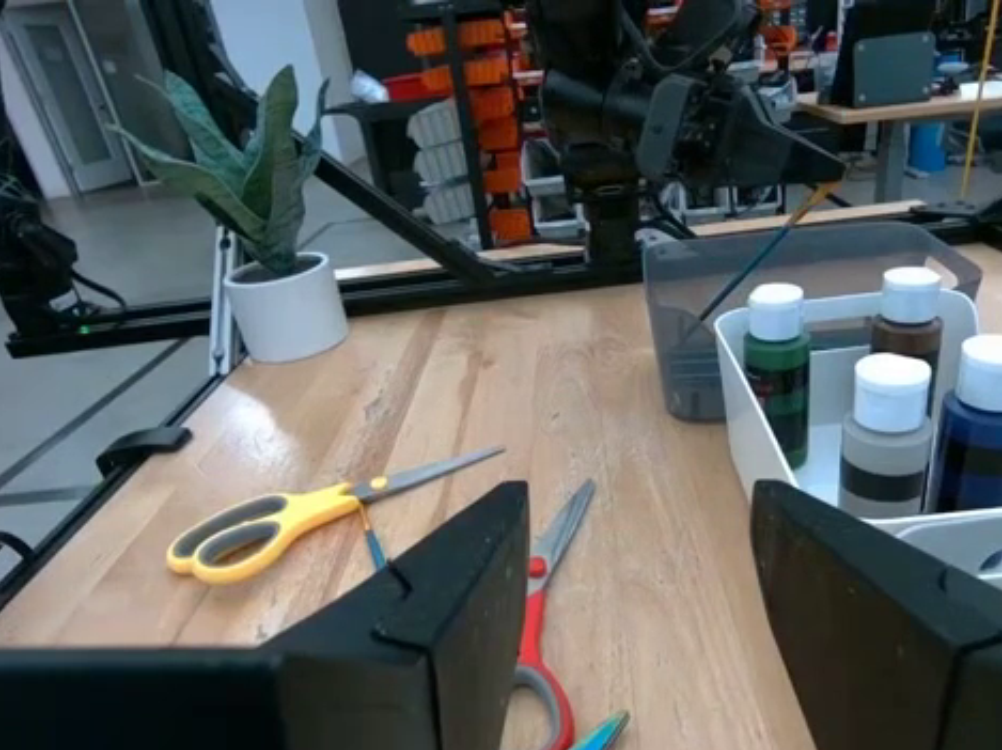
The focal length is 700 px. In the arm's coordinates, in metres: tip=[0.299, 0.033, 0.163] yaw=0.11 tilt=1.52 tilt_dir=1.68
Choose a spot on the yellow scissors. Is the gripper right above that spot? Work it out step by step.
Yellow scissors: pixel (257, 526)
Spot straight below the gripper: below the image
Offset right in the image ≈ -0.202 m
Offset up in the image ≈ 0.223 m
Image right, in the arm's axes = (cos(yaw), sin(yaw)) = (cos(0.11), sin(0.11)) = (0.994, 0.110)
Image up, in the arm's axes = (-sin(yaw), cos(yaw)) = (-0.110, 0.994)
Move = offset right × image right + offset up × image up = -0.202 × (0.994, 0.110) + 0.223 × (-0.110, 0.994) = (-0.225, 0.199) m
Target = tip + move = (0.299, 0.033) + (-0.225, 0.199) = (0.074, 0.232) m
Distance to move = √((-0.225)² + 0.199²) = 0.300 m
Lined up (within 0.02 m)? 0.300 ≥ 0.02, so no
